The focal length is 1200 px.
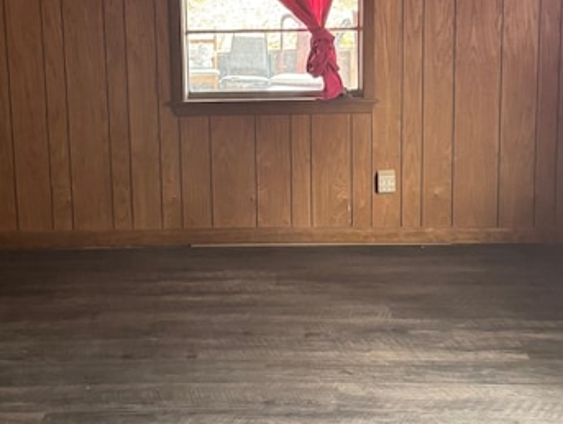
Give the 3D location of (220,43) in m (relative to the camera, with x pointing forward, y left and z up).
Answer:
(5.62, 0.28, 0.78)

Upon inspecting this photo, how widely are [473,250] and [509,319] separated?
1.16 meters

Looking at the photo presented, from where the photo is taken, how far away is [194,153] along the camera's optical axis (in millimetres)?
5666

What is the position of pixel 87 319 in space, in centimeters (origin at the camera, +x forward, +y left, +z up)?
(446, 72, -40)

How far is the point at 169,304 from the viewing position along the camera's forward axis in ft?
15.3

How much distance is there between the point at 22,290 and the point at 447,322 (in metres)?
1.76

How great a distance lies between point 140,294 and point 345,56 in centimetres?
161

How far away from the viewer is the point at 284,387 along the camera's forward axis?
3.70 meters

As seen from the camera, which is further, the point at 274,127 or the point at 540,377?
the point at 274,127

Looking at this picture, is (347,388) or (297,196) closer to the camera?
(347,388)

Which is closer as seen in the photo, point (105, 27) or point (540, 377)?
point (540, 377)

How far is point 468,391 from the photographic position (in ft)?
11.9

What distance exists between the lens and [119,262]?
17.7 ft

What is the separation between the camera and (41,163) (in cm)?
568

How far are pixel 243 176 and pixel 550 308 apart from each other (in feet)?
5.65

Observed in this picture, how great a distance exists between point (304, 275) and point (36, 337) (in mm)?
1320

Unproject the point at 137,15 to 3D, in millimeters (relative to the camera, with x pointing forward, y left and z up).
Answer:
(5543, 660, 894)

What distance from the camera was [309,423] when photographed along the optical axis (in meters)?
3.40

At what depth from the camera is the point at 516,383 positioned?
3707mm

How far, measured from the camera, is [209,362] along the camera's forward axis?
13.0 ft

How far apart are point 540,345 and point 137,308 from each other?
1.54m
